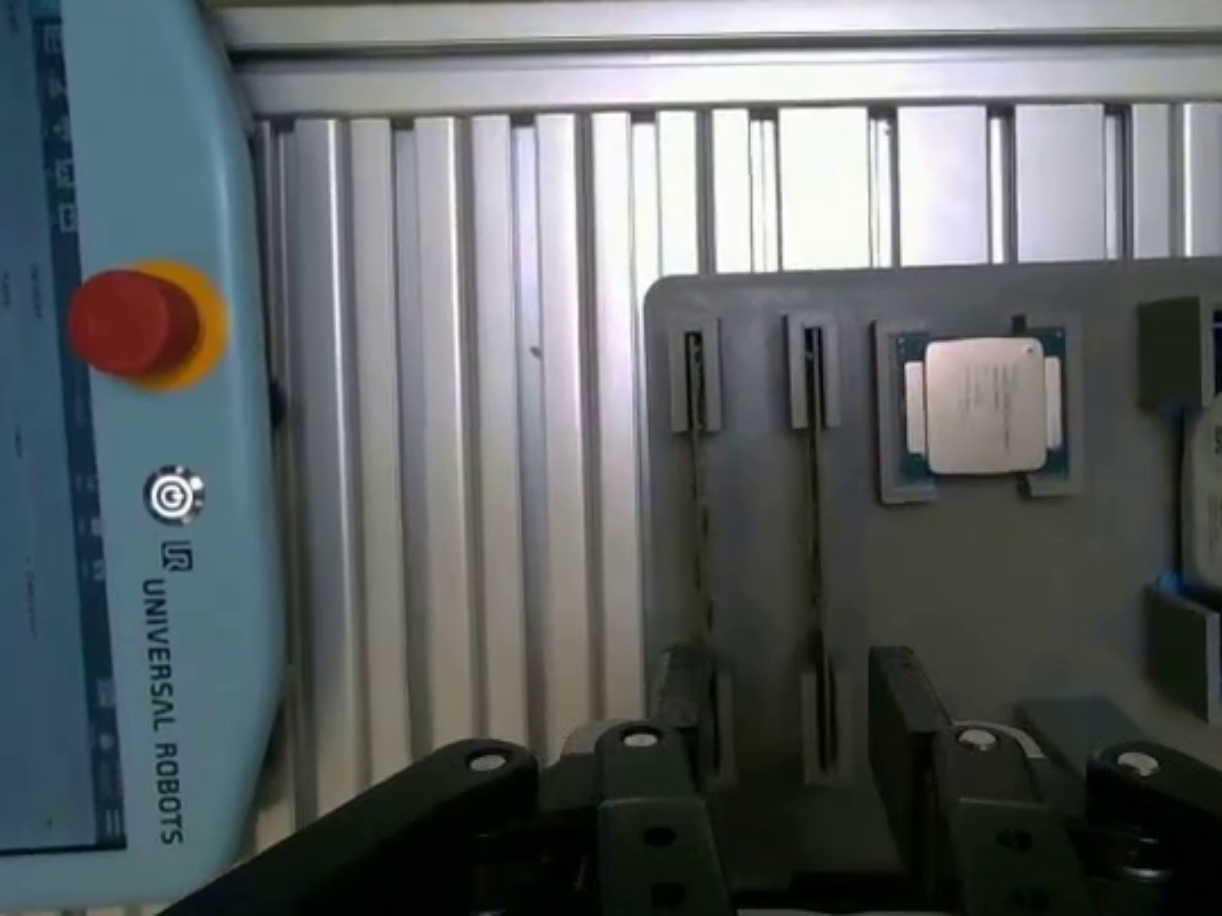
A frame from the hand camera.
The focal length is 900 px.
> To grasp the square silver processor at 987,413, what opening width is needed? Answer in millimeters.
approximately 38mm
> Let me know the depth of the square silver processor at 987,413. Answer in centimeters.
approximately 27.9cm
